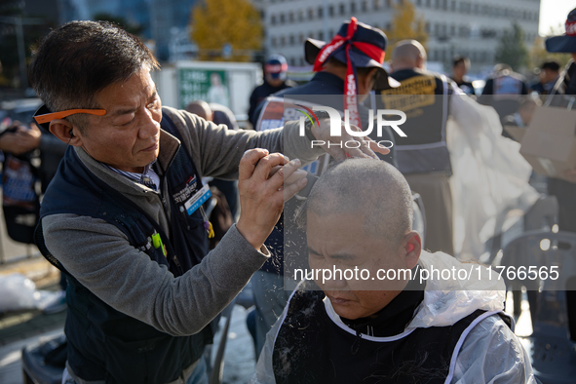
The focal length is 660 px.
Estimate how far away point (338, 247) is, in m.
1.41
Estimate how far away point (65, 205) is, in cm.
151.1
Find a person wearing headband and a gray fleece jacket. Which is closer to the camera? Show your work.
Person wearing headband: at (339, 94), depth ≈ 221.3 cm
Gray fleece jacket: at (135, 267), depth ≈ 148.3 cm
Depths: 148.3 < 221.3
Answer: gray fleece jacket
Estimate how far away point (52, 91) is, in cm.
149.6
